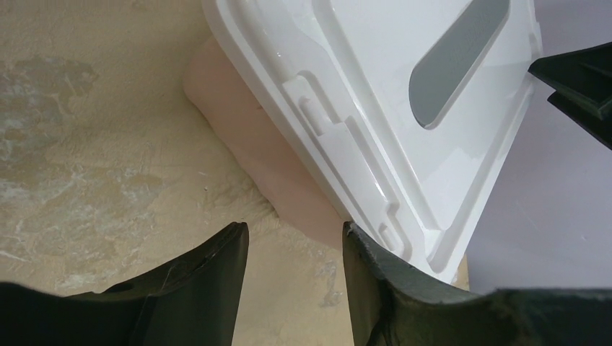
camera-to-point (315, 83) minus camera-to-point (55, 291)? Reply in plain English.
Just about -6.8 centimeters.

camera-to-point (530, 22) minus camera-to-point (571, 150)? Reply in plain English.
Just about -16.8 centimeters.

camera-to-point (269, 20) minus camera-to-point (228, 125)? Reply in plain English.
Just about -11.2 centimeters.

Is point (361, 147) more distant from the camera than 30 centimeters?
no

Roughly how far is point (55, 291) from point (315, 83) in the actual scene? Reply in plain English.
It comes to 20.7 centimeters.

